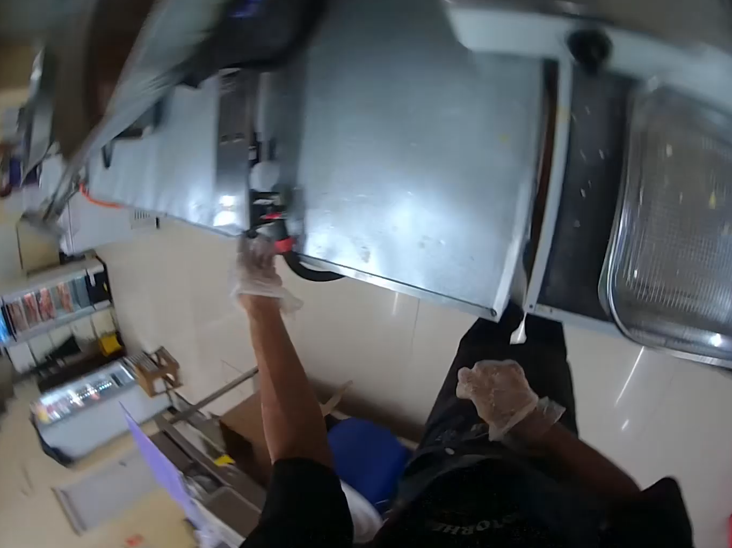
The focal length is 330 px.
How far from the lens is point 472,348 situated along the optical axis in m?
0.81

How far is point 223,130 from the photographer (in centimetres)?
43.0

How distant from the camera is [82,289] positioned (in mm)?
2508

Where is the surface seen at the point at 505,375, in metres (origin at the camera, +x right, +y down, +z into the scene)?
(0.169, 0.125, 0.368)

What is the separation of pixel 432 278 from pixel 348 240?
5.03 inches

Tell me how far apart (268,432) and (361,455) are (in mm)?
815

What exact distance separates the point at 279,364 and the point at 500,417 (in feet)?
0.95

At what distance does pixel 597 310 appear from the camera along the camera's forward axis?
31.9 centimetres

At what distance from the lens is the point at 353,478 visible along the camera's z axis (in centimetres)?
97.0

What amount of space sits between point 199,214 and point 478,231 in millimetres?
510

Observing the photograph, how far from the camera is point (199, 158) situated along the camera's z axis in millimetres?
540

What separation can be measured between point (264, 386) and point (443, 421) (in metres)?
0.34

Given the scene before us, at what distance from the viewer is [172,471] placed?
98.0cm

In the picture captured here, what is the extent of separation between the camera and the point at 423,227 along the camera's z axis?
39.4 centimetres

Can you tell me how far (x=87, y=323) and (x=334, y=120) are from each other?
3.63 metres

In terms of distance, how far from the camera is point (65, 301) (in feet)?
7.60

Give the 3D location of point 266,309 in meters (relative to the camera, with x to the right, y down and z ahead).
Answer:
(-0.138, 0.050, 0.447)

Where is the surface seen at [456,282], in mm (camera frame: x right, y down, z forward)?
(107, 10, 384)
